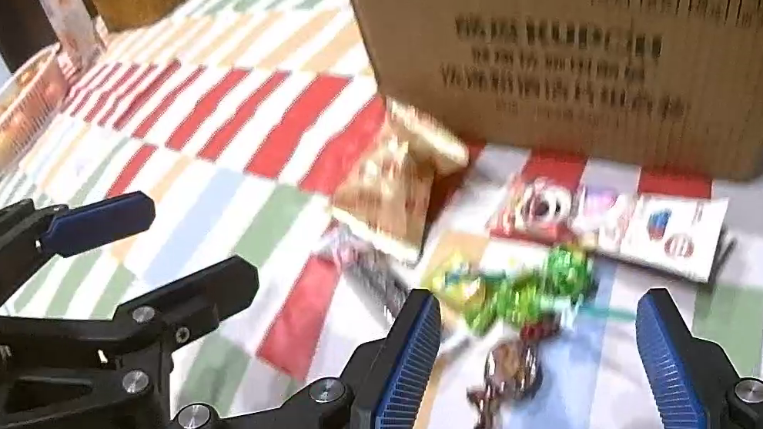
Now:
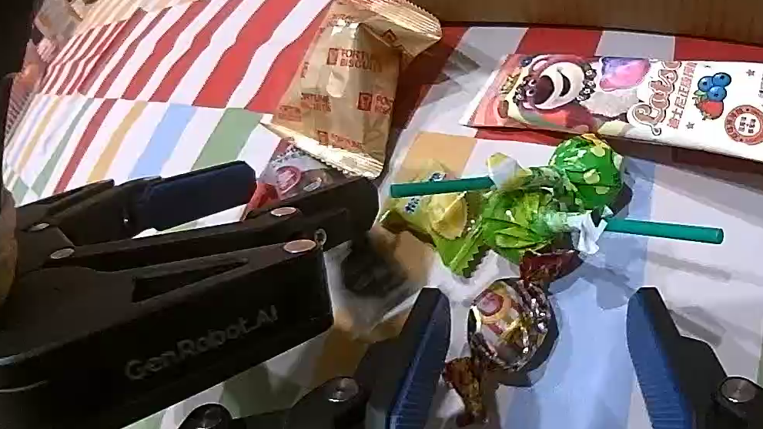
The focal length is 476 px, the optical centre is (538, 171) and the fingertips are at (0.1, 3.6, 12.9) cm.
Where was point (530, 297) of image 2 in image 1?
[527, 350]
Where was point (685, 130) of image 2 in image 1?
[637, 247]
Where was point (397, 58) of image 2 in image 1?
[433, 172]
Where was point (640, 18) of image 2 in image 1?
[615, 154]
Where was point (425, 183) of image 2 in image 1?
[455, 270]
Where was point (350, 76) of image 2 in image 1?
[399, 184]
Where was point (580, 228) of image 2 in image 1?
[562, 310]
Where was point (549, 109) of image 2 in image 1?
[544, 225]
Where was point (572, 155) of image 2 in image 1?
[559, 260]
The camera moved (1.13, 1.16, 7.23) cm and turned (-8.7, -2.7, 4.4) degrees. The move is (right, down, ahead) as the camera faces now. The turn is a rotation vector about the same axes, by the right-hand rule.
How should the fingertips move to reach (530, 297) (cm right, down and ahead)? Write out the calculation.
In image 1: (527, 350)
Lens distortion: small
With the camera's turn undone = (527, 350) rotated by (8.7, 2.7, -4.4) degrees = (560, 271)
Shift in x = 560 - 530 = 30 px
Pixels from centre = 560 - 538 = 22 px
Depth = (focal length * move right - pixels from centre * move ahead) / shift = (476 * 1.13 - 22 * 7.23) / 30 = (537.88 - 159.06) / 30 = 378.82 / 30 = 12.6 cm
Right of the camera = (x - centre x) * depth / focal length = (530 - 538) * 12.6 / 476 = -0.2 cm
Down from the camera = (y - centre y) * depth / focal length = (297 - 171) * 12.6 / 476 = 3.3 cm
Offset = (right, down, depth) - fingertips = (-0.2, 3.3, 12.6) - (0.1, 3.6, 12.9) = (-0.3, -0.3, -0.3) cm
Would closing now pinch that exact spot? yes
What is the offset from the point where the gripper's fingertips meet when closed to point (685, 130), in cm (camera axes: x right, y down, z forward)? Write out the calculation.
In image 1: (637, 247)
Lens distortion: too large to triangulate
Depth: about 13.9 cm
Right of the camera: about 4.5 cm
Down from the camera: about -1.2 cm
Offset = (right, down, depth) - fingertips = (4.5, -1.2, 13.9) - (0.1, 3.6, 12.9) = (4.4, -4.8, 1.0) cm
Would closing now pinch that exact spot? no
